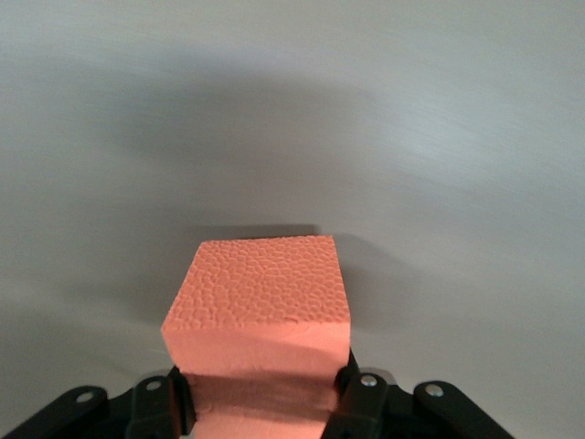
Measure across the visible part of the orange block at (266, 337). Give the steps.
Physical size ≈ 5.8 cm
Edges: (164, 337), (349, 337)
Size in pixels = 349 - 164 = 185 px
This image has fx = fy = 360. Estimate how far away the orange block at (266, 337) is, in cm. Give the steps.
Depth = focal length * physical size / size in pixels = 360 * 5.8 / 185 = 11.3 cm
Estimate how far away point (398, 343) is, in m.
0.188
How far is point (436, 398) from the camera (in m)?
0.103
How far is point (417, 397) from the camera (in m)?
0.109
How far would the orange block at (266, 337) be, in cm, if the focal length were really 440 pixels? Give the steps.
Depth = focal length * physical size / size in pixels = 440 * 5.8 / 185 = 13.8 cm
